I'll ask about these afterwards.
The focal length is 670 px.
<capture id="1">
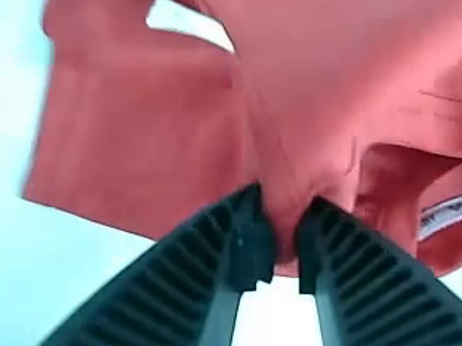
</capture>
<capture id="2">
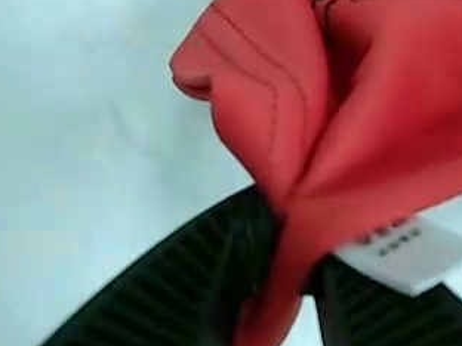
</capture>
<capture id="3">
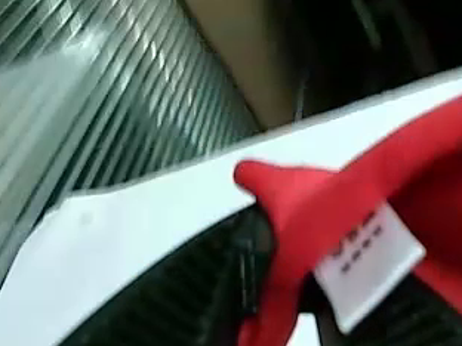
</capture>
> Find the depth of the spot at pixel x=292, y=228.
12.1 centimetres
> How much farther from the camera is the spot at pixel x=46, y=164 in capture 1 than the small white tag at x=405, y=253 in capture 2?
19.5 centimetres
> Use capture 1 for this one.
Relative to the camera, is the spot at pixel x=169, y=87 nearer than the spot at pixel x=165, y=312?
no
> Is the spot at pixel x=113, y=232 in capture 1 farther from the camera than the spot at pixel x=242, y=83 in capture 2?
yes
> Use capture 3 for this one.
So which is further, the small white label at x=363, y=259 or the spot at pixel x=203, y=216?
the spot at pixel x=203, y=216
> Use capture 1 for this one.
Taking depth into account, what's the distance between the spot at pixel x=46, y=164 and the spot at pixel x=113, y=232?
4.1 centimetres
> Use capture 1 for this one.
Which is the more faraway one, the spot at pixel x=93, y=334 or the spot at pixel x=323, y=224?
the spot at pixel x=323, y=224
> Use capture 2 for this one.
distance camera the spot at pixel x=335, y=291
10.6 centimetres
